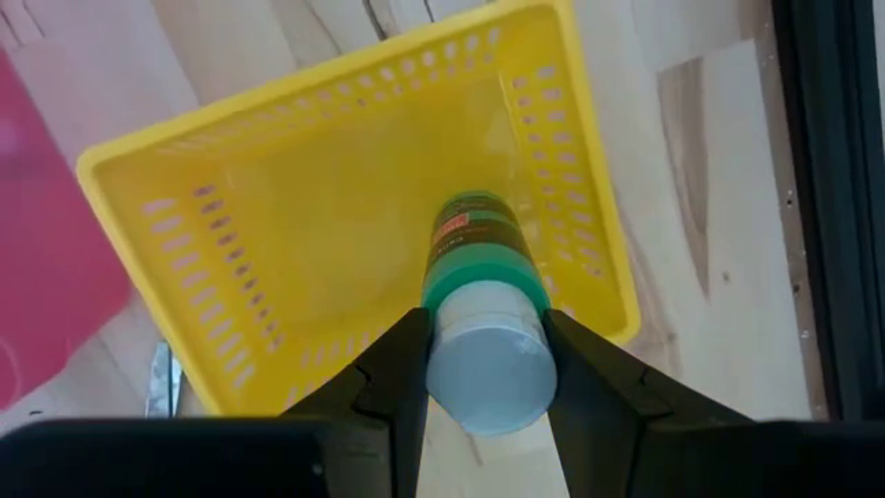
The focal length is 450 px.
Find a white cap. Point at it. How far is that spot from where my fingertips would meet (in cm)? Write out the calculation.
Where the fingertips would meet: at (486, 327), depth ≈ 10.9 cm
White cap: at (490, 367), depth ≈ 8.8 cm
Forward = object depth - fingertip depth = 8.8 - 10.9 = -2.1 cm
Right of the fingertips ≈ -0.1 cm
Down from the fingertips ≈ 0.4 cm
Straight-line distance = √(forward² + right² + down²) = √((-2.1)² + (-0.1)² + 0.4²) = 2.1 cm
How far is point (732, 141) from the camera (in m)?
0.190
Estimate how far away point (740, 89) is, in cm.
18.4
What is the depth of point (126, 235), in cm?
14.1
